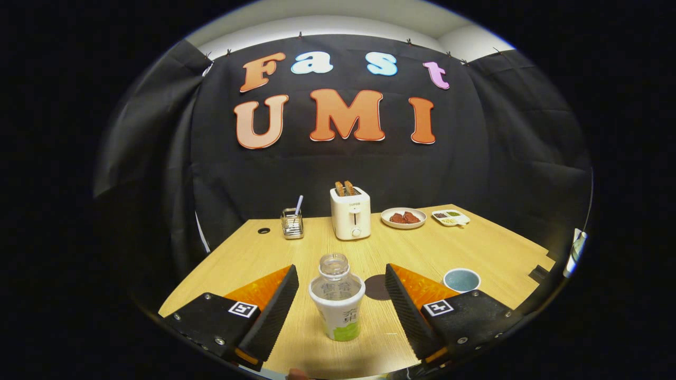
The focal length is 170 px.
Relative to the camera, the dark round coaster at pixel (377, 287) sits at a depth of 341 millimeters.
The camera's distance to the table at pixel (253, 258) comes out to 440 millimeters.
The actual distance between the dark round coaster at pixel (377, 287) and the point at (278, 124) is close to 804 millimeters.
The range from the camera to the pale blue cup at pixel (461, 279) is 239 millimeters.
